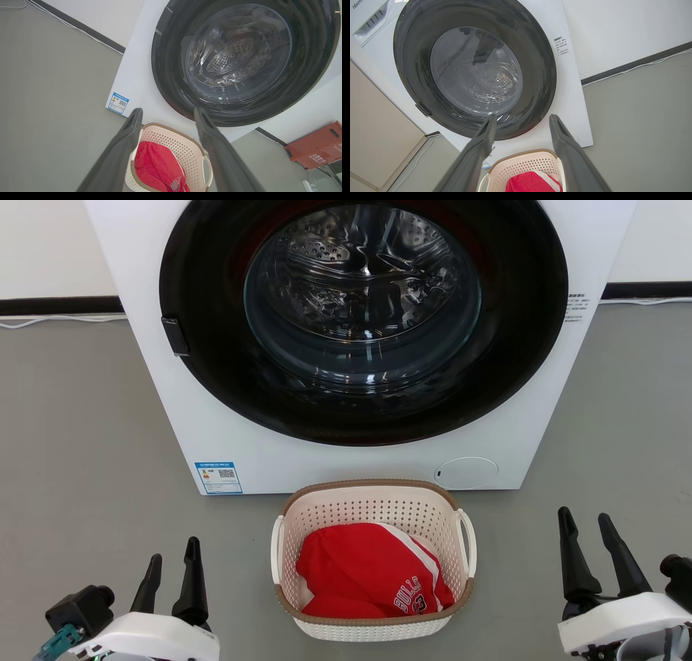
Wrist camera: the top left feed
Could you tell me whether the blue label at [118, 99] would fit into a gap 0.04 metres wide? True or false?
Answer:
false
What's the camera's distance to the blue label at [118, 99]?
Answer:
The blue label at [118, 99] sits about 56.2 centimetres away.
